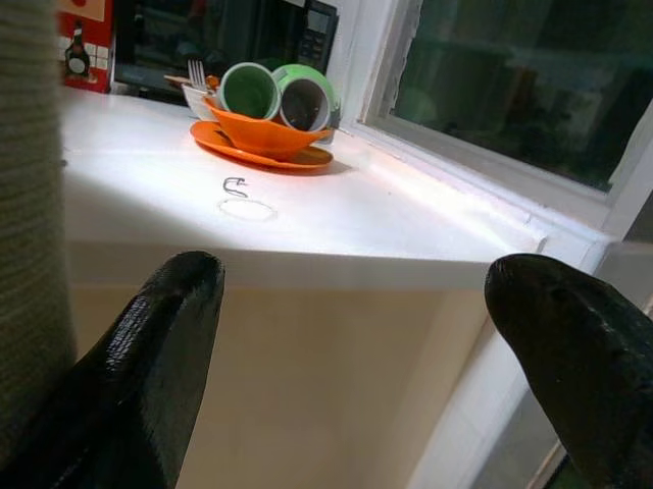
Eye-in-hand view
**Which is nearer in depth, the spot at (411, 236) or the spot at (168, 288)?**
I'd say the spot at (168, 288).

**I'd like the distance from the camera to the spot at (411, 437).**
It's about 55.7 cm away.

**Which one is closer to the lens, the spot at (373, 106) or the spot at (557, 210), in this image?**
The spot at (557, 210) is closer to the camera.

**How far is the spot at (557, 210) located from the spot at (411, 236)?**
About 18.5 cm.

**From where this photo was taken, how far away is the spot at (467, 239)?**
Estimated at 47.3 cm.

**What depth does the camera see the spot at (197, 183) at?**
43.0 cm or so.

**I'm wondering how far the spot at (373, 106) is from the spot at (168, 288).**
Roughly 81.4 cm in a straight line.

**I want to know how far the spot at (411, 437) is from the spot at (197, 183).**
Just about 43.1 cm.

